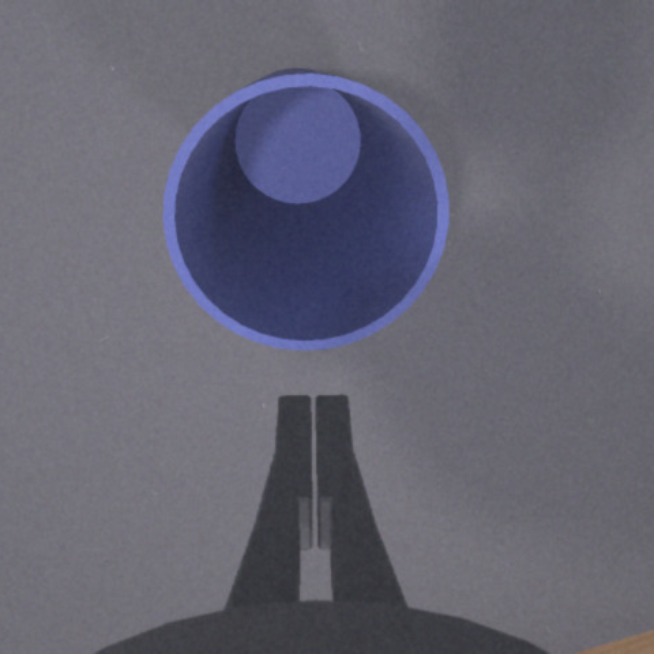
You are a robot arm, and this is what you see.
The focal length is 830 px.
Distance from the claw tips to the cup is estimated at 17.4 centimetres.
